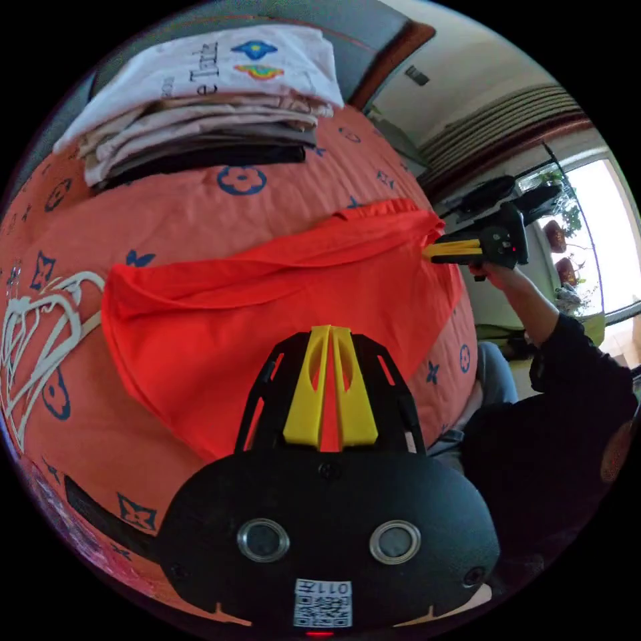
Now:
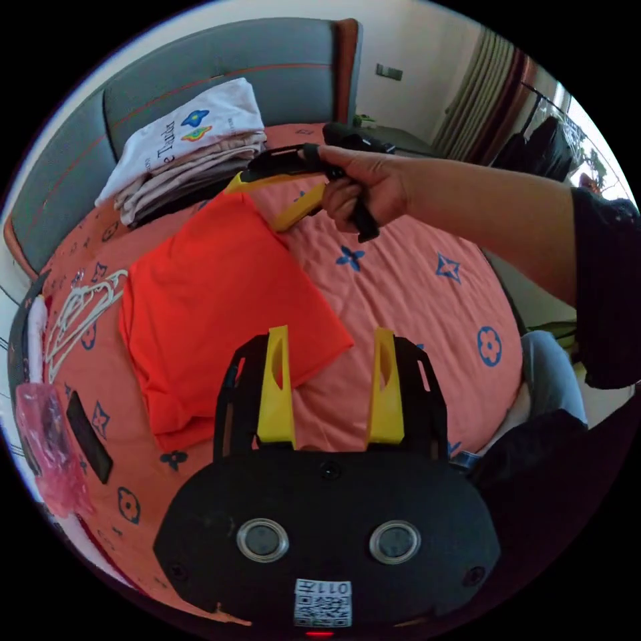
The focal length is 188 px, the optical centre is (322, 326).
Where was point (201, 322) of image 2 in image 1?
hidden
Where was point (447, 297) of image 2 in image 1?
[449, 326]
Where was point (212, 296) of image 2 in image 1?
hidden
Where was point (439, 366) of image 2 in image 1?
[443, 377]
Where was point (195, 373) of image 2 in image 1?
hidden
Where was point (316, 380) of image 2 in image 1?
hidden
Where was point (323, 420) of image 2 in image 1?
hidden
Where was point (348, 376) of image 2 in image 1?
hidden
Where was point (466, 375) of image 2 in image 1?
[454, 381]
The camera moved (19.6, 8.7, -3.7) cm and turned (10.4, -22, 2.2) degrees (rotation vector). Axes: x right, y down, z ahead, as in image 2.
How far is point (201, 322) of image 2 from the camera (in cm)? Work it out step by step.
Match in image 1: hidden, so can't triangulate
Estimated depth: about 21.5 cm
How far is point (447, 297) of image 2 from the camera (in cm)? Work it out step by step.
Match in image 1: (449, 326)
Lens distortion: too large to triangulate
Estimated depth: about 26.1 cm
